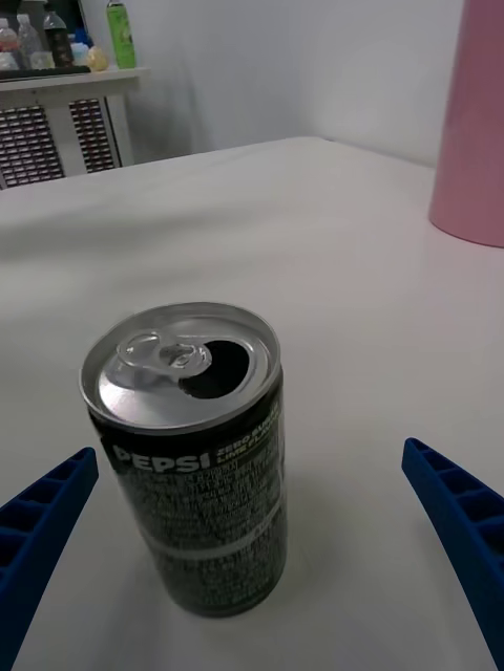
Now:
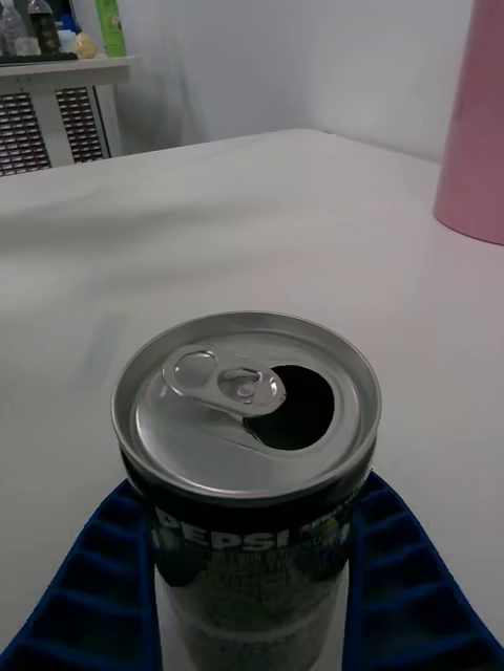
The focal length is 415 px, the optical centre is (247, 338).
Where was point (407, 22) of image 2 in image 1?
[405, 34]
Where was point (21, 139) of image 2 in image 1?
[34, 149]
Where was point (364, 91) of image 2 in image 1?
[365, 100]
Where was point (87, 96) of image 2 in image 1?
[99, 107]
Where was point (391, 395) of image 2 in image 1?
[377, 385]
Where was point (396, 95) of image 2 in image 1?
[396, 104]
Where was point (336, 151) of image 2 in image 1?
[338, 158]
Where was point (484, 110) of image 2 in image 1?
[472, 119]
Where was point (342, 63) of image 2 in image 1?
[344, 73]
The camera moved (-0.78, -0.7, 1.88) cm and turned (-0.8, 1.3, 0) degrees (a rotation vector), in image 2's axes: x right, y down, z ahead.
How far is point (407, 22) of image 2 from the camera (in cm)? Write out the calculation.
Same point in image 1: (405, 34)
Lens distortion: too large to triangulate
Depth by eye: about 55.1 cm
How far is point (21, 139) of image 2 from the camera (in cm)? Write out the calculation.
Same point in image 1: (34, 149)
Lens distortion: small
Corrected for the turn = (34, 149) rotated by (0.8, -1.3, 0) degrees = (21, 140)
Disparity in y = 140 - 139 = 1 px, too small to triangulate
Depth by eye: about 238.5 cm
